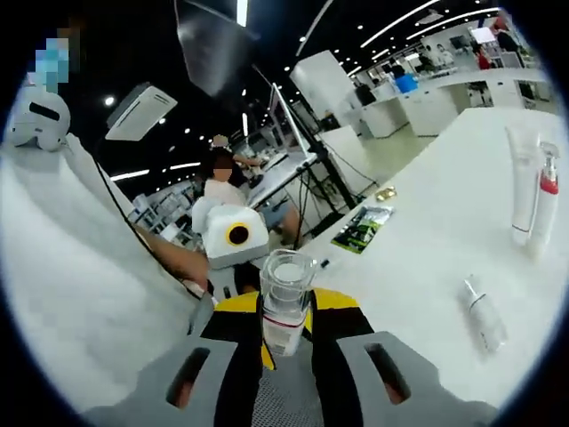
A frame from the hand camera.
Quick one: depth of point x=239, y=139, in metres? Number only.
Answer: 4.545
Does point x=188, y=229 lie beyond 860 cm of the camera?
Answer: No
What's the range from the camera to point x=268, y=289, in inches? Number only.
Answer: 4.0
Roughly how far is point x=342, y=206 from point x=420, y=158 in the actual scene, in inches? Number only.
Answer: 61.8
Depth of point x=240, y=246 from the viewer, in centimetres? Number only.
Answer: 20.3
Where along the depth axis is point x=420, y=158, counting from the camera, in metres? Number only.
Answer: 0.505
